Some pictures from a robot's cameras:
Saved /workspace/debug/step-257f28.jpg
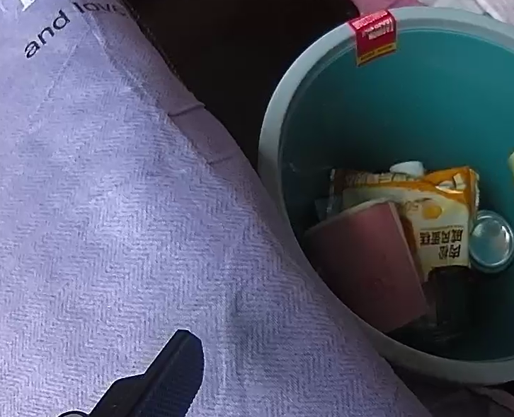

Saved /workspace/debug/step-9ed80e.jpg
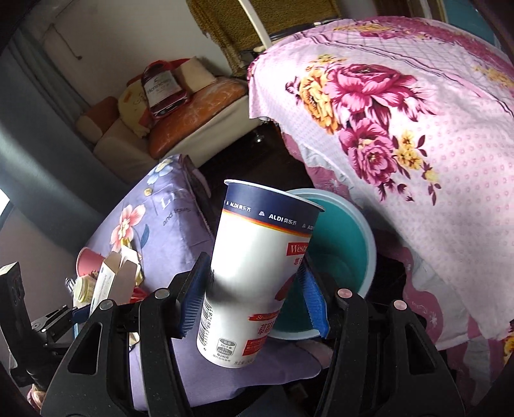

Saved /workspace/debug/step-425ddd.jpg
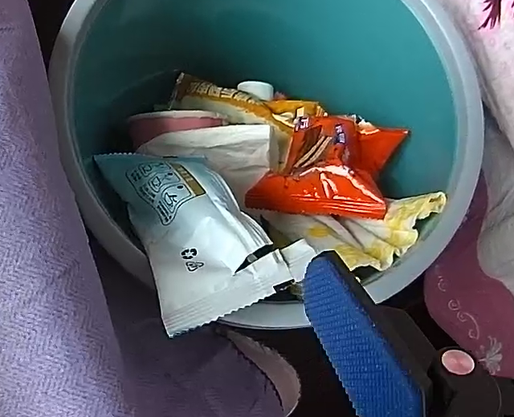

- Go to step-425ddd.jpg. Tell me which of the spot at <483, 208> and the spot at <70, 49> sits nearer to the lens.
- the spot at <70, 49>
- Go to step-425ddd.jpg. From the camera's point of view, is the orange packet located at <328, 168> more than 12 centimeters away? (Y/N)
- Y
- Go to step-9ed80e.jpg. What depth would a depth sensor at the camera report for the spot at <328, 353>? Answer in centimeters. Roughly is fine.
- 23 centimeters
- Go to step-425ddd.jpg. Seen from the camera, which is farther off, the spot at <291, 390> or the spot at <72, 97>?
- the spot at <291, 390>
